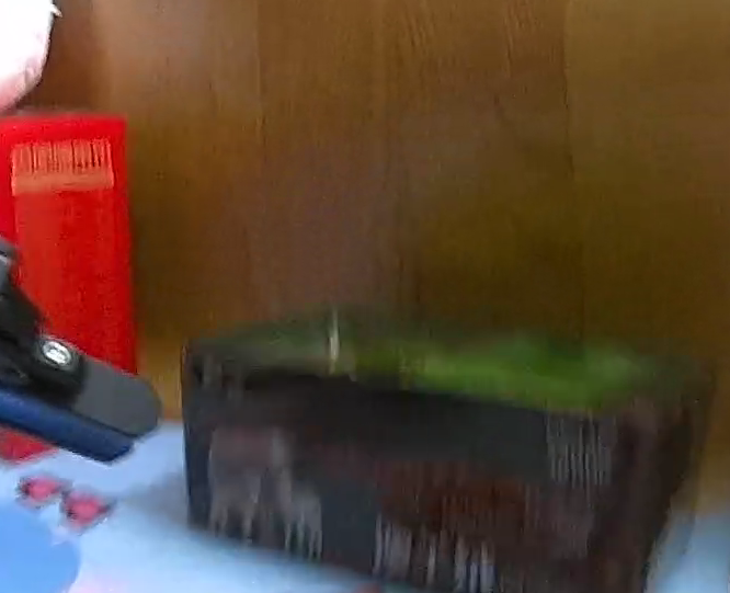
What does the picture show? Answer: A dark box with a green top and a red box stand on a light blue surface in front of a brown wooden panel, with part of a black and blue gripper at the left edge.
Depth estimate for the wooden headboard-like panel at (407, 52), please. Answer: The camera is 41.1 cm from the wooden headboard-like panel at (407, 52).
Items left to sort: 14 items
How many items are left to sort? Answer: There are 14 items left to sort.
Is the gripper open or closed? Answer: Can't tell; only part is visible
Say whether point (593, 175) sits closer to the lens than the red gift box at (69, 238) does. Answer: yes
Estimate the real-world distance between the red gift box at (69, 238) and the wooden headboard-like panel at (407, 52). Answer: Estimated: 21.5 cm.
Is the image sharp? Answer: No, it is blurry, especially around the dark box.
